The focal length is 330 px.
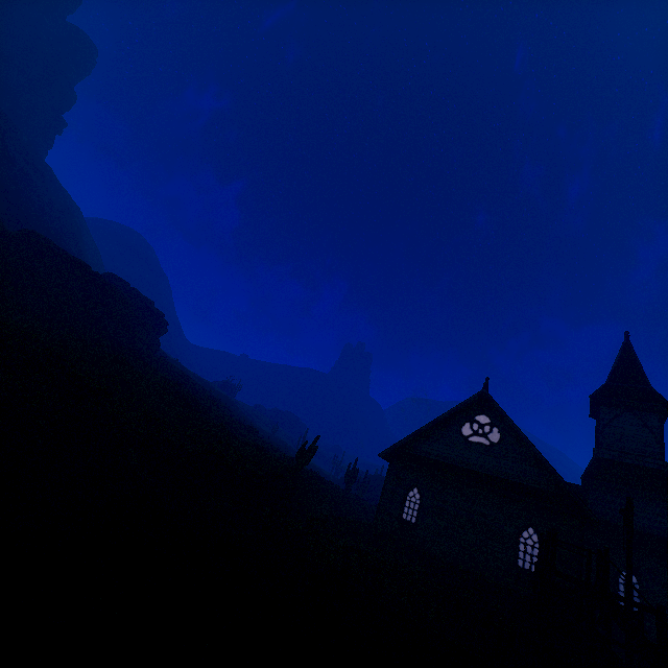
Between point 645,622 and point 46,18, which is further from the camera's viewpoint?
point 46,18

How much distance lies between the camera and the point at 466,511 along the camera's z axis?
18031 millimetres

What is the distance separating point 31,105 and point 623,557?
86.3 m

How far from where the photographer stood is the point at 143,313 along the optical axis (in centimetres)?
4009

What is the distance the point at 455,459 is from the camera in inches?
773

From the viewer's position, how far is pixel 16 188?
140ft

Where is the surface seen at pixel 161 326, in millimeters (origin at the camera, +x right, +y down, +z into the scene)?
(-21641, -981, 41844)

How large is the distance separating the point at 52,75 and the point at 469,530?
272 feet

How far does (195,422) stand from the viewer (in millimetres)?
19438

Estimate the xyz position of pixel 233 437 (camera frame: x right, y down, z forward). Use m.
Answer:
(-6.94, 7.16, 23.02)

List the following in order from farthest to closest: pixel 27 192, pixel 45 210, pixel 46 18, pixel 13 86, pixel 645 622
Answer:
pixel 46 18 → pixel 13 86 → pixel 45 210 → pixel 27 192 → pixel 645 622

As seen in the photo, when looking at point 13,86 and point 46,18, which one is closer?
point 13,86

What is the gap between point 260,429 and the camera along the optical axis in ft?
179

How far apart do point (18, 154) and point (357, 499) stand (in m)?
62.4

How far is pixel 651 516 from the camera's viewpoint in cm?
1856

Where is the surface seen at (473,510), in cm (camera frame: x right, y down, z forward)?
(746, 947, 1788)

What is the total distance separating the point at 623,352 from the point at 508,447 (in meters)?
14.0

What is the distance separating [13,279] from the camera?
880 inches

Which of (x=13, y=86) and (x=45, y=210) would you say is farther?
(x=13, y=86)

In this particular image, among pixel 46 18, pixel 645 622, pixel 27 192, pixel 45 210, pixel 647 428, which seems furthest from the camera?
pixel 46 18

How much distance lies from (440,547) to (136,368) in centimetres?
2337

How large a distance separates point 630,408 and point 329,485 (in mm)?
22618

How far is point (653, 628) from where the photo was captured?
54.2 ft
